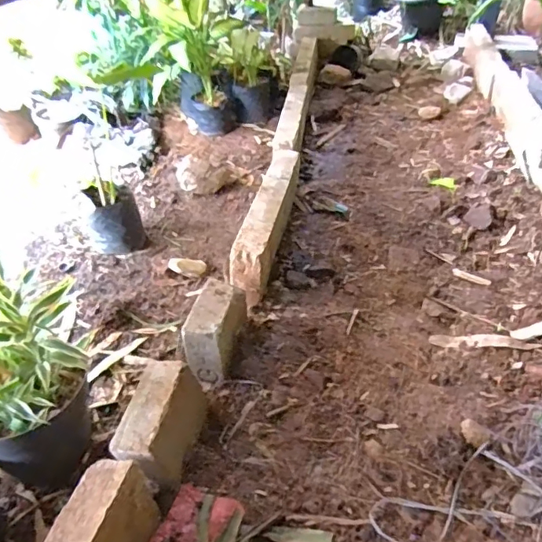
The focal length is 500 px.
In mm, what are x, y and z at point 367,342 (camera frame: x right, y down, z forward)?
(207, 154, 1071)

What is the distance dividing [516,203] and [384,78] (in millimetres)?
1080

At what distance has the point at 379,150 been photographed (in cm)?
174.2

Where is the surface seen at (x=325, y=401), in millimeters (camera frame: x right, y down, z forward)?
(104, 248, 948)

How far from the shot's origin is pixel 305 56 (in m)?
2.16

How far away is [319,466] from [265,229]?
54.5 centimetres

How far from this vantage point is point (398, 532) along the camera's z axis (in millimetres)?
740

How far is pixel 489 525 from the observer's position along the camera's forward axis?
0.74 m

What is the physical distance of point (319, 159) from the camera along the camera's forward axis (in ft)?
5.74

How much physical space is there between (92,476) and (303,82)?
165.6 cm

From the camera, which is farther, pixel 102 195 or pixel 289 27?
pixel 289 27

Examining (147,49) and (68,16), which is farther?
(68,16)

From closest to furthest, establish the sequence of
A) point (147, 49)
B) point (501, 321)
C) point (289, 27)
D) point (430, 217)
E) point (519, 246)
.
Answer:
point (501, 321), point (519, 246), point (430, 217), point (147, 49), point (289, 27)

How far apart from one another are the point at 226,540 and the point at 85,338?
0.57 meters

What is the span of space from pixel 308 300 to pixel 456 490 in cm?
52.2

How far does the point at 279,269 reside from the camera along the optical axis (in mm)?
1270

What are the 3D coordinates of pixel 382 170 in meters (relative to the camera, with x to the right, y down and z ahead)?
(0.365, -0.331, 1.638)

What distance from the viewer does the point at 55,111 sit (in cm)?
191.0

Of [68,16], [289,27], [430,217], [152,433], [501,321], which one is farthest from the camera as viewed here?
[289,27]

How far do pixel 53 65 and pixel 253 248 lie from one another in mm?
1377

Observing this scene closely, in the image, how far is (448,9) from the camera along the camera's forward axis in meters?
2.42

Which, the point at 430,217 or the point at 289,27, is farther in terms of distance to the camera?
the point at 289,27

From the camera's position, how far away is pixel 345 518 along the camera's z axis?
764 mm
